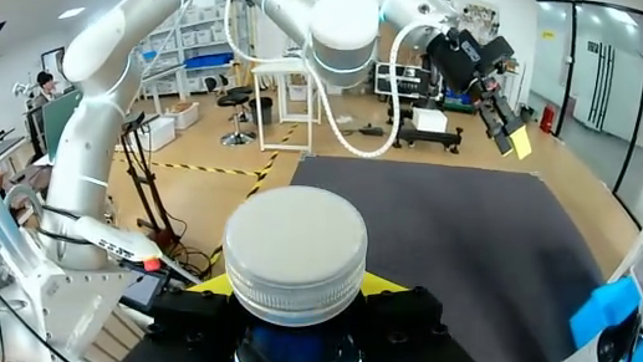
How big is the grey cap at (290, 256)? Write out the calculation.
Actual size ≈ 4.0 cm
Endpoints: (225, 256), (365, 256)
Size in the image = 365 − 225 = 140 px
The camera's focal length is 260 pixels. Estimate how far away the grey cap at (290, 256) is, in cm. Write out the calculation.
Distance = focal length × actual size ÷ size in the image = 260 × 4.0 ÷ 140 = 7.4 cm
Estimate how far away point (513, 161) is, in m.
2.121
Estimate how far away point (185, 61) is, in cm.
356.2
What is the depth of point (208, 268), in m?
1.209
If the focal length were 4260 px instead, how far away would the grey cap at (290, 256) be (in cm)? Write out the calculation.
Distance = focal length × actual size ÷ size in the image = 4260 × 4.0 ÷ 140 = 121.7 cm
